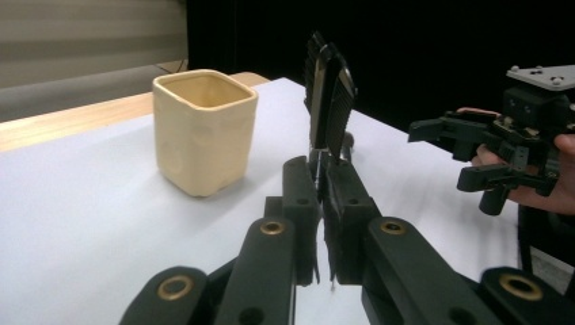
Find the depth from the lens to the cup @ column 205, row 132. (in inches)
It's 10.2 in away.
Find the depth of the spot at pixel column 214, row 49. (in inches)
It's 55.9 in away.
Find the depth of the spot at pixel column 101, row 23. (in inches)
It's 51.5 in away.
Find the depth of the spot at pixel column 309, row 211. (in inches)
It's 3.0 in away.
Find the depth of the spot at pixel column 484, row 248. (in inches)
It's 13.8 in away.
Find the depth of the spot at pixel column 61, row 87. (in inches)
It's 60.9 in away.
